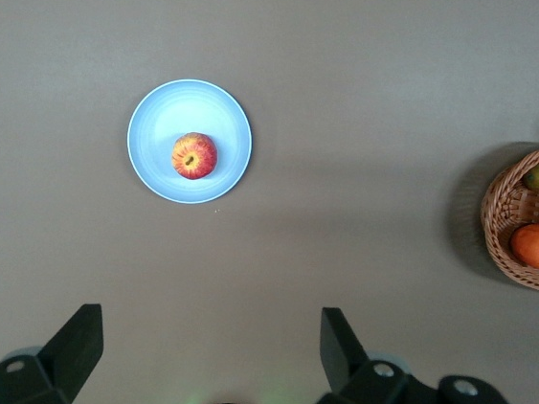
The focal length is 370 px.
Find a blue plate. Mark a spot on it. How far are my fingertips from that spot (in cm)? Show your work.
Where the fingertips would meet: at (212, 329), depth ≈ 16.4 cm
Blue plate: at (182, 107), depth ≈ 60.3 cm
Ahead = object depth − fingertip depth = 60.3 − 16.4 = 43.9 cm
Right of the fingertips ≈ -7.6 cm
Down from the fingertips ≈ -19.4 cm
Straight-line distance = √(ahead² + right² + down²) = √(43.9² + (-7.6)² + (-19.4)²) = 48.6 cm
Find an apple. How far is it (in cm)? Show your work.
Position in the image: (195, 153)
Edges: (194, 132), (194, 179)
Span in pixels = 179 − 132 = 47 px
Actual span ≈ 7.1 cm
Distance from the camera = focal length × actual span ÷ span in pixels = 370 × 7.1 ÷ 47 = 55.9 cm
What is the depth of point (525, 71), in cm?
60.0
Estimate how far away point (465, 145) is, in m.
0.622
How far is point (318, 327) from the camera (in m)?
0.686
